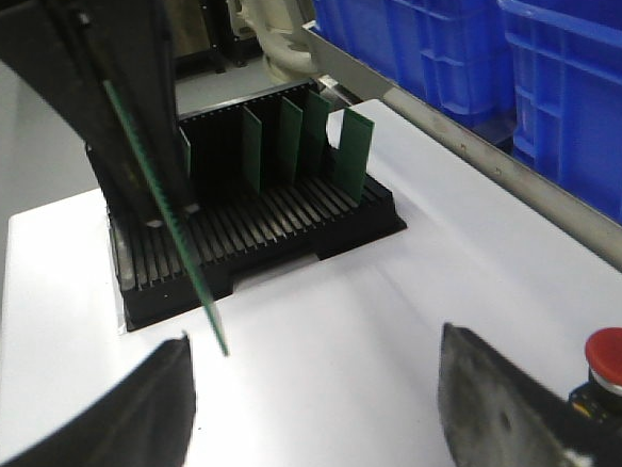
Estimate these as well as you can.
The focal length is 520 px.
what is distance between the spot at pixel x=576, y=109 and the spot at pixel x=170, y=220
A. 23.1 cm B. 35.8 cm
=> B
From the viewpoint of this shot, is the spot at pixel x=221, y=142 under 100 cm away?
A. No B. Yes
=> B
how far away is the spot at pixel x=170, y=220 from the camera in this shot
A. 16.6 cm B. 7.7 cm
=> A
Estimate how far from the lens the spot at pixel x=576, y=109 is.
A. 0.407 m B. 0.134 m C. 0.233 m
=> A
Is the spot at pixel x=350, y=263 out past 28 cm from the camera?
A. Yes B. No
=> A
